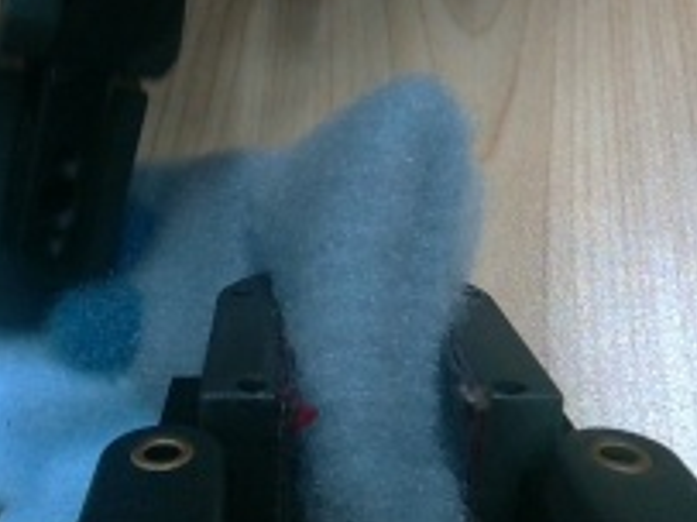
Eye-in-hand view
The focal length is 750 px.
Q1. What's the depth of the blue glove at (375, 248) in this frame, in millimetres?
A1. 83 mm.

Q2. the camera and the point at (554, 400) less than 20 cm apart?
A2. yes

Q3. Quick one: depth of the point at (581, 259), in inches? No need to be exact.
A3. The depth is 5 in.

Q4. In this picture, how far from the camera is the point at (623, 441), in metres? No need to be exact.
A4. That's 0.07 m.

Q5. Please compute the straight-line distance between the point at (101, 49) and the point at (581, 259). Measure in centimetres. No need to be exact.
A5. 8 cm

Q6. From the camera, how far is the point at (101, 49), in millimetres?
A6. Roughly 72 mm from the viewpoint.

